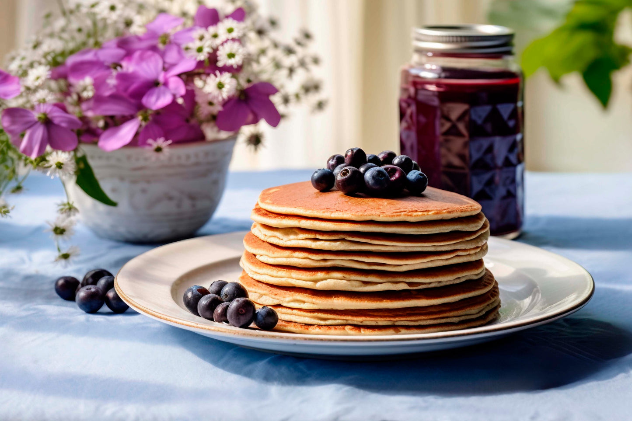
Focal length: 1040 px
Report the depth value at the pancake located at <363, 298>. approx. 55.1 centimeters
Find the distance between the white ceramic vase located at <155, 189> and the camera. approx. 73.2 centimeters
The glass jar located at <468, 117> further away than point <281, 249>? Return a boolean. true
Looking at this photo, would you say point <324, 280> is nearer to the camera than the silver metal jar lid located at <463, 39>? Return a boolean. true
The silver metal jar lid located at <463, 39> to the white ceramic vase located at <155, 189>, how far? approx. 23.9 centimeters
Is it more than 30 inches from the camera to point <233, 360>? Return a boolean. false
